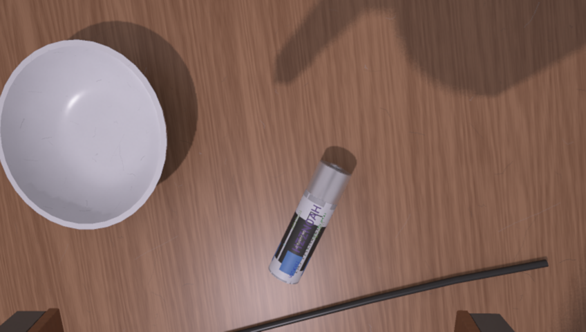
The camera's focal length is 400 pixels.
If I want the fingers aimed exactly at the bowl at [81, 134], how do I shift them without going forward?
117 millimeters left; 10 millimeters up
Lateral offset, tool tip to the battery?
15 millimeters right
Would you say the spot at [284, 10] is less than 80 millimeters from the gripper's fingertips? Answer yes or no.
no
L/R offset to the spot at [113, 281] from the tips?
103 millimeters left
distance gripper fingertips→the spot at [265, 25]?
165 millimeters
